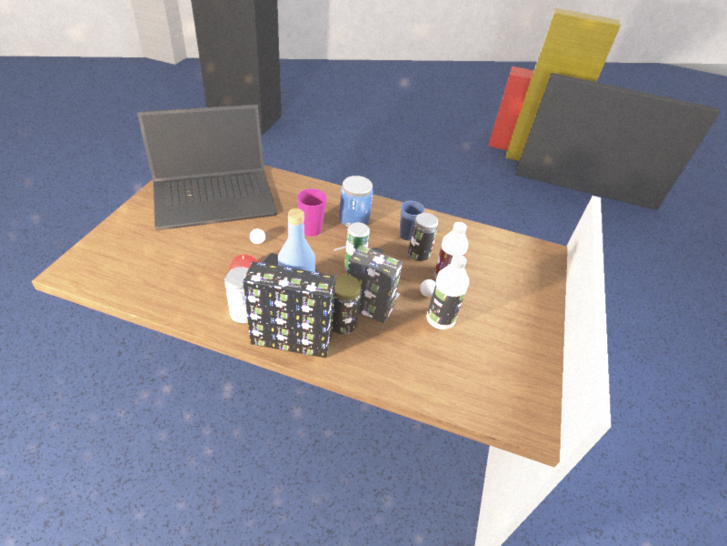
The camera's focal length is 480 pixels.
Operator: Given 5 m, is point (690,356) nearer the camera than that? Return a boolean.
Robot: true
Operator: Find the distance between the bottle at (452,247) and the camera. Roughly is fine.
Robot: Roughly 1.2 m from the viewpoint.
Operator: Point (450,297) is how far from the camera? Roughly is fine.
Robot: Maybe 1.1 m.
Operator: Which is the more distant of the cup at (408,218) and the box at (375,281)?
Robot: The cup is the farther one.
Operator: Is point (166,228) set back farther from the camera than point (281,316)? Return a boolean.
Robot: true
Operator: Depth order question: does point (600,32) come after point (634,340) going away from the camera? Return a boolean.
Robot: true
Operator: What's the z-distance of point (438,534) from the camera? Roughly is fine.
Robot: Roughly 1.5 m from the viewpoint.
